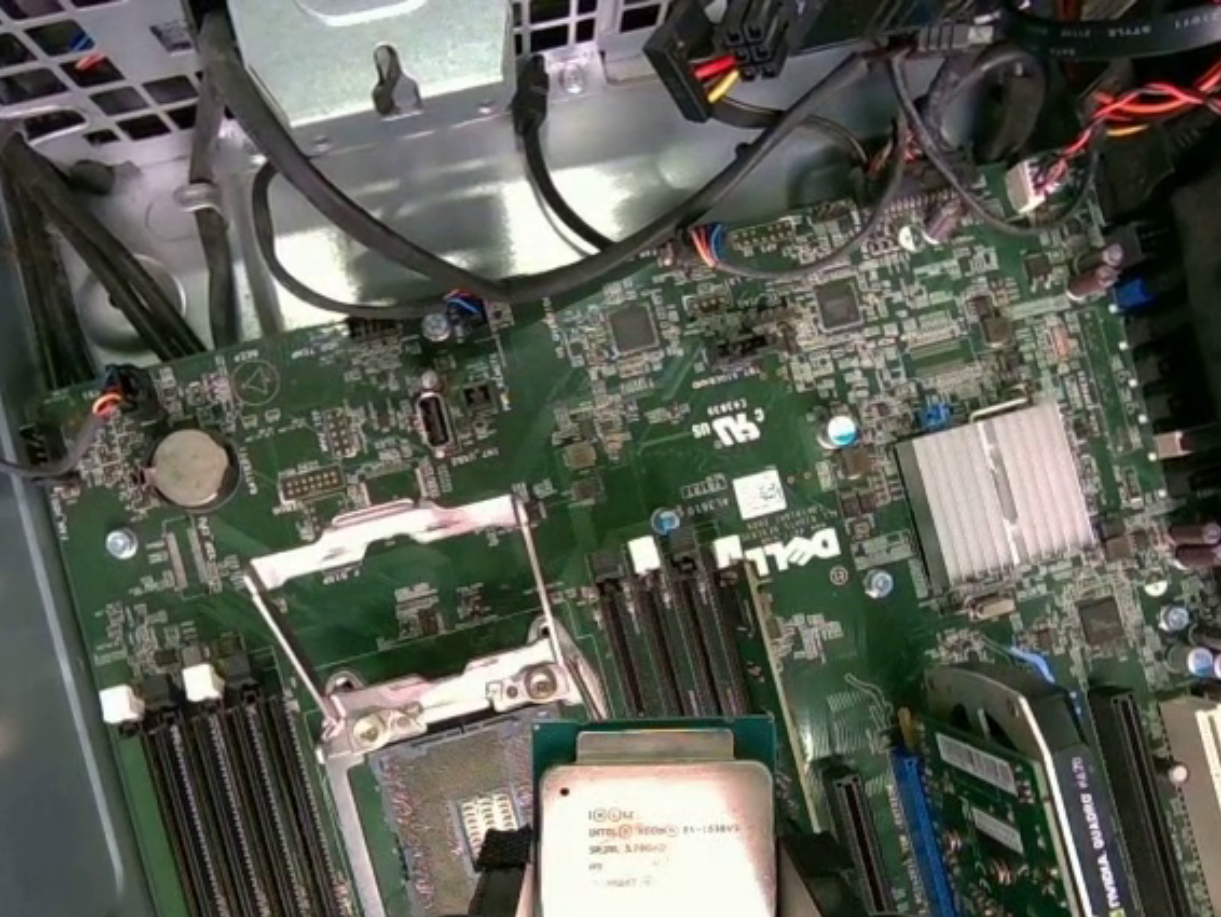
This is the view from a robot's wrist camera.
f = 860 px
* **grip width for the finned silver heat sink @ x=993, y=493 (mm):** 44
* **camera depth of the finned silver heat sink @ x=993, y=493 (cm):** 23
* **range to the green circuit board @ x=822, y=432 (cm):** 24
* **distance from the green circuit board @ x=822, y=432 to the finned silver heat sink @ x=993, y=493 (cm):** 5
